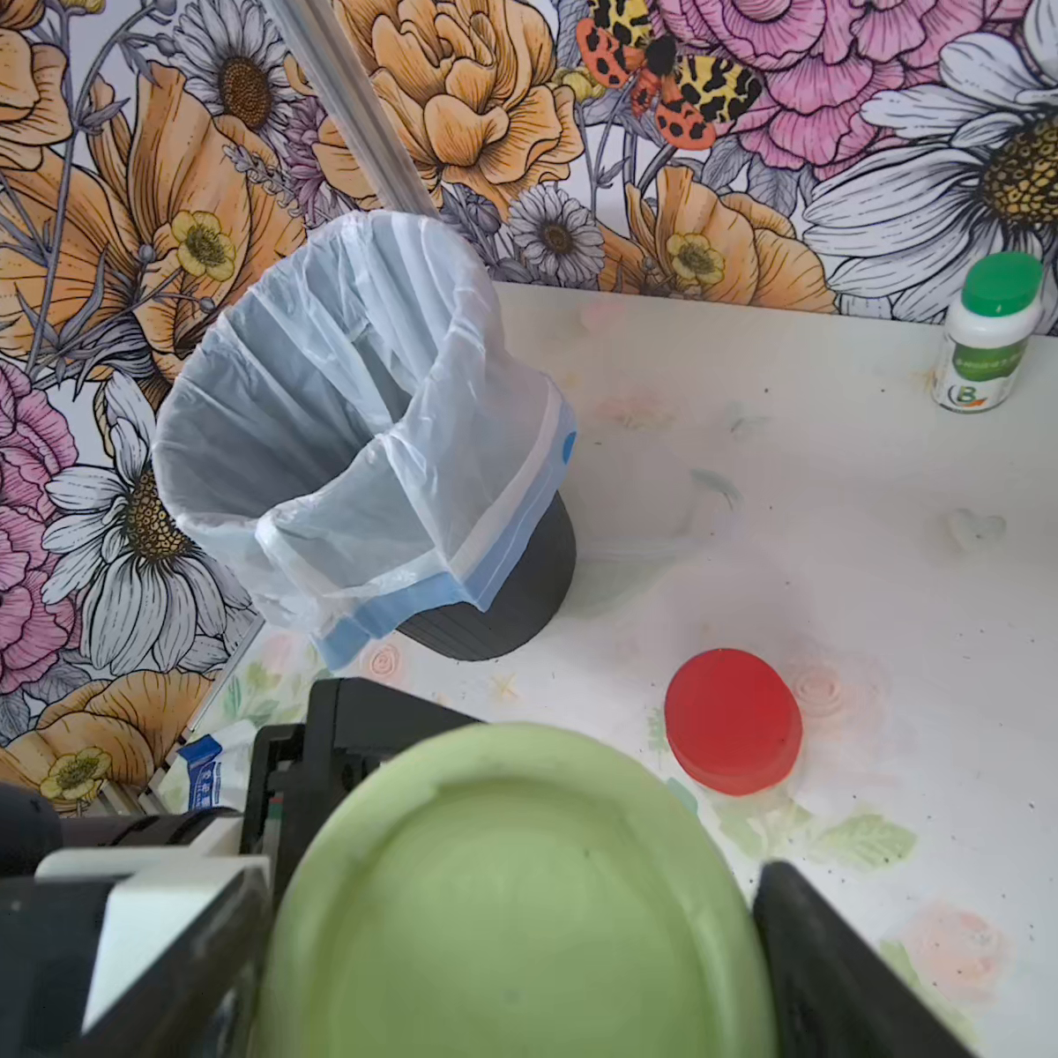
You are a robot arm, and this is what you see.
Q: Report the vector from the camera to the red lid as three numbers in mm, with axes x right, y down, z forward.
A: [118, 85, 313]
